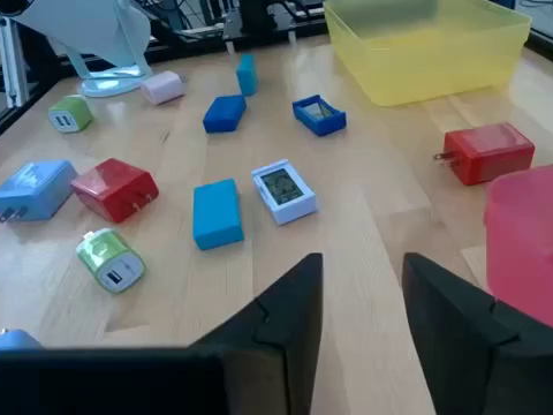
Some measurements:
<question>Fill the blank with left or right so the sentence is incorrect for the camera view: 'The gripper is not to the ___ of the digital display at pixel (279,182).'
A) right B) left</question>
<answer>A</answer>
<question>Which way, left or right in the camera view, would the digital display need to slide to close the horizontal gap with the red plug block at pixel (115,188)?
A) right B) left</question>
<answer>B</answer>
